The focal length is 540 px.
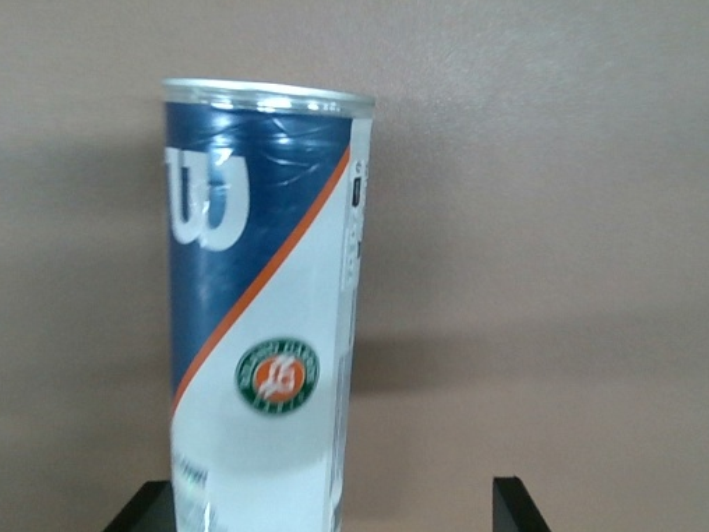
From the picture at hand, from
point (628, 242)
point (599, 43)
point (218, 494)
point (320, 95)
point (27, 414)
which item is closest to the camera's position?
point (320, 95)

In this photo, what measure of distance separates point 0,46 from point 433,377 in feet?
0.770

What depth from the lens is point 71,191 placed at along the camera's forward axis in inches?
9.48

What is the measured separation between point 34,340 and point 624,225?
281 millimetres

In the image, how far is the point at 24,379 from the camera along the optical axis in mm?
264

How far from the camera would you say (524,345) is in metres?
0.257

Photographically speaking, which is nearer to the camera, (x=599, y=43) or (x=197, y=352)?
(x=197, y=352)

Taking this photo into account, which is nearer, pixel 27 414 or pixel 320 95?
pixel 320 95

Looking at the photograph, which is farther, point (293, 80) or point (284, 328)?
point (293, 80)

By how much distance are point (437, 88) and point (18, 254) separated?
20.0cm

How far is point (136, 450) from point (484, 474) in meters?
0.180

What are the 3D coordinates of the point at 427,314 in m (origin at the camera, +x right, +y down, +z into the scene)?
(0.035, 0.023, 0.253)

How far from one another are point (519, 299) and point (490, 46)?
11.1 cm

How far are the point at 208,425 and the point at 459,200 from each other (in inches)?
5.50

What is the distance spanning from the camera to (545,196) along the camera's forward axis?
23.9cm

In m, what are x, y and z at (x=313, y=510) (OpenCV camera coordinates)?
(-0.016, 0.097, 0.211)

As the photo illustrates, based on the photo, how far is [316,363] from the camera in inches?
7.59

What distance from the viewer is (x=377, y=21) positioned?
0.222 meters

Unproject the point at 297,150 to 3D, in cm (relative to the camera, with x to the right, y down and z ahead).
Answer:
(-1.7, -3.5, 16.7)

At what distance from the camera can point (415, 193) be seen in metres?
0.239

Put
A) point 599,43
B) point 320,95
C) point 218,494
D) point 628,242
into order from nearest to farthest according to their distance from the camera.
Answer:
point 320,95
point 218,494
point 599,43
point 628,242

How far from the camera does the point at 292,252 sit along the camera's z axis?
176 millimetres

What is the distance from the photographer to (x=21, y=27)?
0.736 feet
